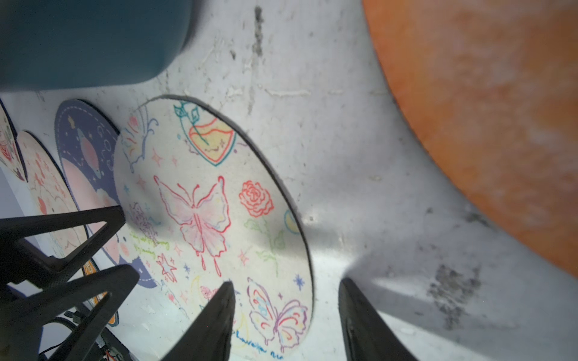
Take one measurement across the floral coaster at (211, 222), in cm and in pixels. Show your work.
Real span ≈ 17.6 cm
Opposite edges: (124, 127), (307, 331)
Apparent span = √((307 − 124)² + (331 − 127)²) = 274 px
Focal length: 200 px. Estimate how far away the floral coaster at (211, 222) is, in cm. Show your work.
Depth = focal length × real span ÷ apparent span = 200 × 17.6 ÷ 274 = 12.8 cm
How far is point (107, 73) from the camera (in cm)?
7.5
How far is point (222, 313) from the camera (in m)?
0.08
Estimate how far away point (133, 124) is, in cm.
13.9
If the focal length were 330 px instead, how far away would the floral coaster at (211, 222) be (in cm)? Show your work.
Depth = focal length × real span ÷ apparent span = 330 × 17.6 ÷ 274 = 21.2 cm
